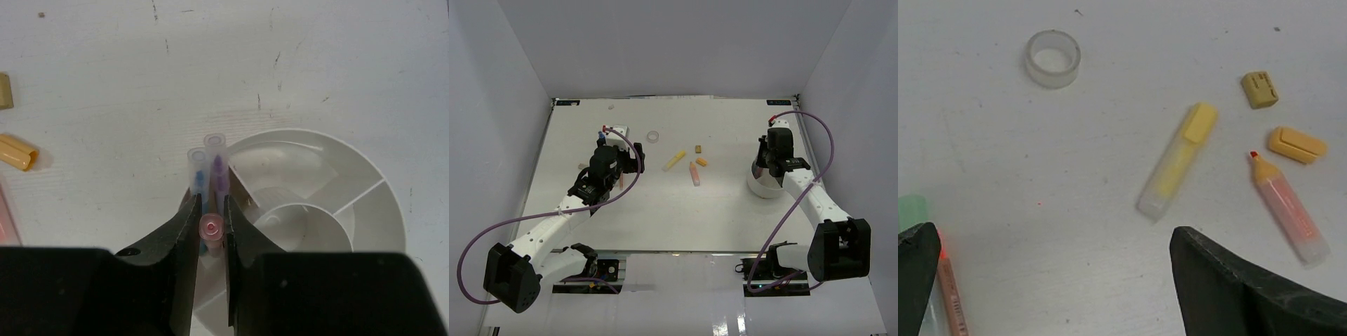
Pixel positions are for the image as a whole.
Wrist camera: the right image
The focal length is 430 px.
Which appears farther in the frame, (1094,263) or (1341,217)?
(1341,217)

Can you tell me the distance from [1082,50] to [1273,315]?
1.197 feet

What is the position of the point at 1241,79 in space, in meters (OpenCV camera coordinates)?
(0.114, -0.086, 0.433)

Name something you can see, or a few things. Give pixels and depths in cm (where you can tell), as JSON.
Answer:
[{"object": "tape ring", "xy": [1053, 58]}, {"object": "orange-pink marker", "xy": [1289, 207], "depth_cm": 37.4}, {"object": "yellow marker", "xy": [1176, 158], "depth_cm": 37.1}, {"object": "small brown eraser", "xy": [1259, 87], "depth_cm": 41.8}, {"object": "thin orange pen", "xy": [955, 302], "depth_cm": 29.3}, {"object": "green marker", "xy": [911, 213], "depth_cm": 30.7}]

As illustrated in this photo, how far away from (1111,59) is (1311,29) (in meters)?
0.219

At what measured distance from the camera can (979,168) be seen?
0.344m

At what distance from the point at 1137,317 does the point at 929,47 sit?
0.983 ft

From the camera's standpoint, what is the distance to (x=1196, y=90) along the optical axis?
1.368ft

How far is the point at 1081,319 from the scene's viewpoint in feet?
1.035

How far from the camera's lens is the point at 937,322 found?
28.8cm

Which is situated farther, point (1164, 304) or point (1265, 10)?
point (1265, 10)

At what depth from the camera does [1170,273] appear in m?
0.344

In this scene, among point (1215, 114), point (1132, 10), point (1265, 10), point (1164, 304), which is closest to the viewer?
point (1164, 304)

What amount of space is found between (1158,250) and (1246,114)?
16.0 cm

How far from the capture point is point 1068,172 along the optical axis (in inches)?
14.15

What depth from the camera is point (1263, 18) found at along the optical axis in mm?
470

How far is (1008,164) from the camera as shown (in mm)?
351

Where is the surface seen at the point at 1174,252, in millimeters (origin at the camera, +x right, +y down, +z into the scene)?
(17, 29, 148)
